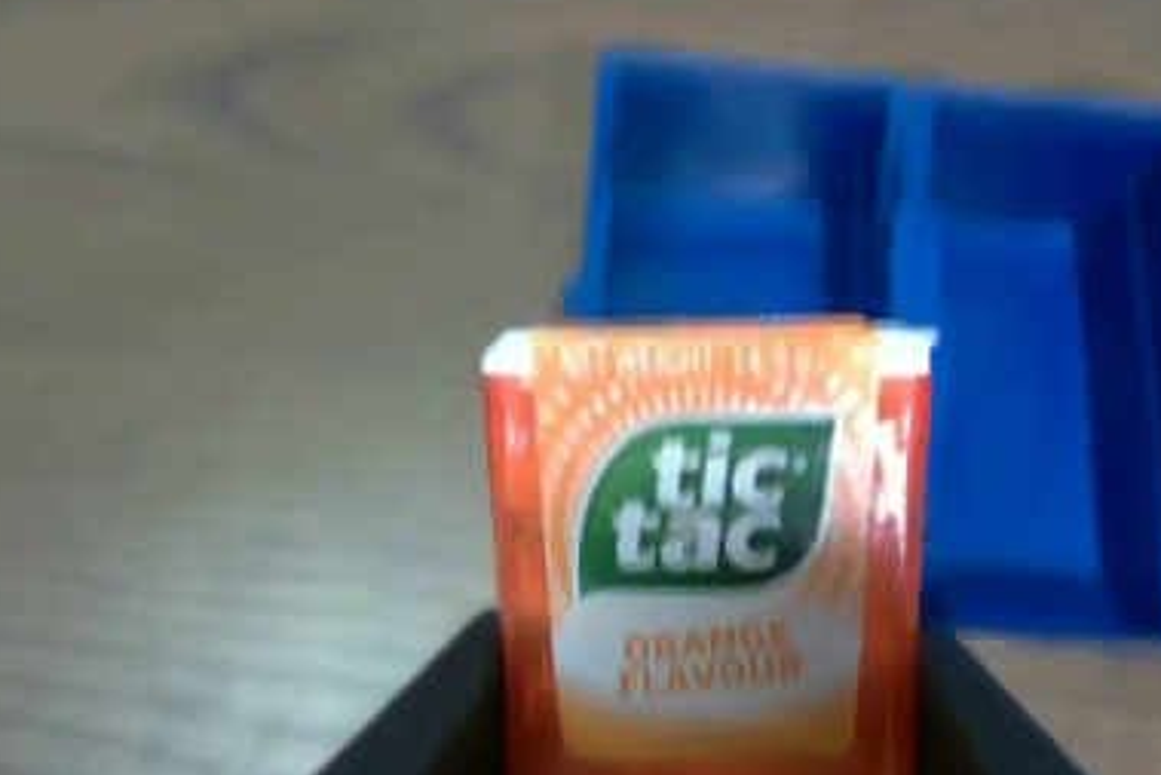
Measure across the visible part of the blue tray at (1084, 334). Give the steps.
Actual size ≈ 17.4 cm
Edges: (1053, 633), (1109, 103)
Size in the image = √((1109 − 1053)² + (633 − 103)²) = 533 px
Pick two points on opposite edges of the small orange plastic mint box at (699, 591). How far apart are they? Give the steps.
Actual size ≈ 3.3 cm
Edges: (500, 591), (917, 591)
Size in the image = 917 − 500 = 417 px
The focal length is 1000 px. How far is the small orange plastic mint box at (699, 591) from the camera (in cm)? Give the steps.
Depth = focal length × actual size / size in the image = 1000 × 3.3 / 417 = 7.9 cm
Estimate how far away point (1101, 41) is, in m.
0.430
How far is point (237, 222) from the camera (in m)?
0.364
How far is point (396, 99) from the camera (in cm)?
38.7
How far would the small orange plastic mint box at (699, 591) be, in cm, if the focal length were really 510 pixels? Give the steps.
Depth = focal length × actual size / size in the image = 510 × 3.3 / 417 = 4.0 cm
